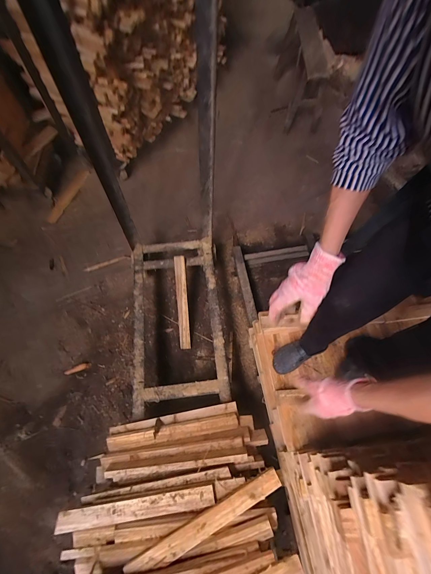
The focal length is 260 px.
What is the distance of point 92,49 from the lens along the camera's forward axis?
4.202ft

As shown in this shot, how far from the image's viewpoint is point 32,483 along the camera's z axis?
1111mm

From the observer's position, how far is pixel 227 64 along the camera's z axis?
2091mm

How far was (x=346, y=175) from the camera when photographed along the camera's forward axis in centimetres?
39.4

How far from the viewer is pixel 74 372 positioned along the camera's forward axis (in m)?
1.31

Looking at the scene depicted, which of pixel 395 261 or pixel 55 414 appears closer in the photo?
pixel 395 261

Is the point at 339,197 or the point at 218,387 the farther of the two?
the point at 218,387

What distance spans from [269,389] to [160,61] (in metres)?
2.00

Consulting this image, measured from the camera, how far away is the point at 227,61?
2075mm

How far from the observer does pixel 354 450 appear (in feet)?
2.20

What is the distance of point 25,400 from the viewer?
49.52 inches

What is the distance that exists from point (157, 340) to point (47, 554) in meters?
0.91

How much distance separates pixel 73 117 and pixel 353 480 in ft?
3.88

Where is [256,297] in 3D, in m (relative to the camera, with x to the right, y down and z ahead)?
(0.235, 0.063, 1.495)

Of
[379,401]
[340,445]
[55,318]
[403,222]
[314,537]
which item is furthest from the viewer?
[55,318]

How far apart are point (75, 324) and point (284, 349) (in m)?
1.12

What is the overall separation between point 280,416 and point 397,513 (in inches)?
22.63

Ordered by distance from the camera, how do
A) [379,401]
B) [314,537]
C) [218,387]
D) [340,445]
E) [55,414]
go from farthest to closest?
1. [55,414]
2. [218,387]
3. [340,445]
4. [314,537]
5. [379,401]

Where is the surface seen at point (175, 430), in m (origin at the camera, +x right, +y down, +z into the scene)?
(-0.148, 0.537, 0.974)

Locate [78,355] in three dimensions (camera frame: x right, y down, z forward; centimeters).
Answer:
(-71.9, 35.7, 136.3)

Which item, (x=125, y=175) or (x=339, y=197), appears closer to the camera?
(x=339, y=197)

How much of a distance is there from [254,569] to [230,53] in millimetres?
3056

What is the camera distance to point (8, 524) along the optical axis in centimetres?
105.4
